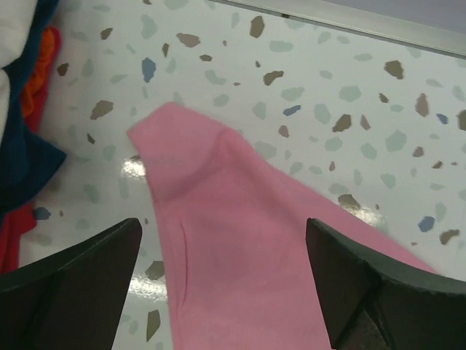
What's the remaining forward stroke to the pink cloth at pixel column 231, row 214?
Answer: About 0.057 metres
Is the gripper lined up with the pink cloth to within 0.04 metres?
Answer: No
